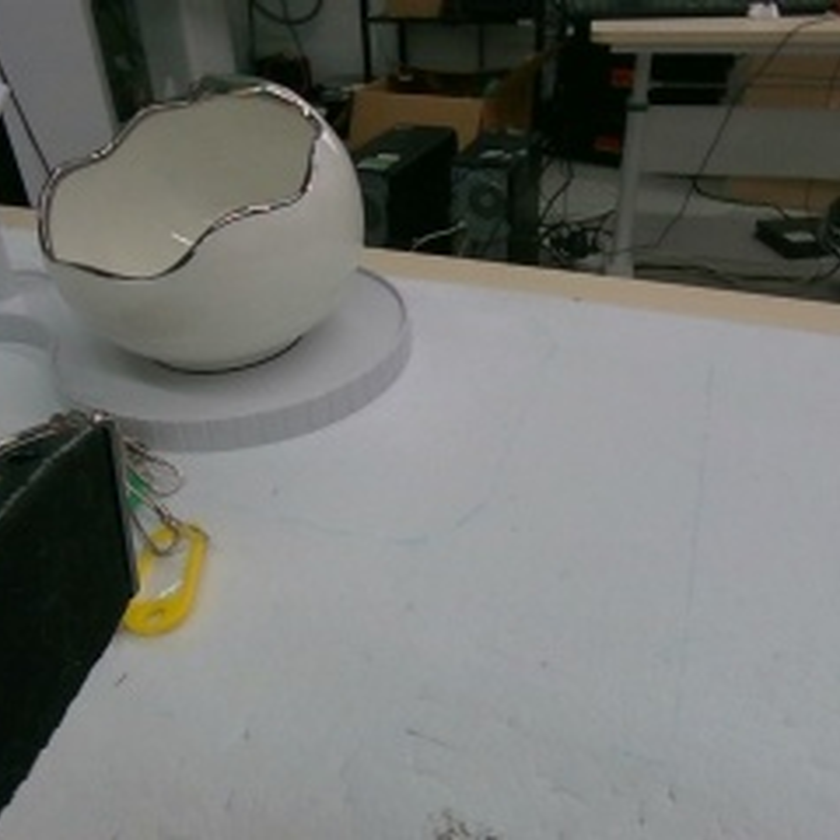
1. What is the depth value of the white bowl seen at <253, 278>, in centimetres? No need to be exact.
28 cm
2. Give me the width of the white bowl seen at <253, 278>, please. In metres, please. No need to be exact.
0.12 m
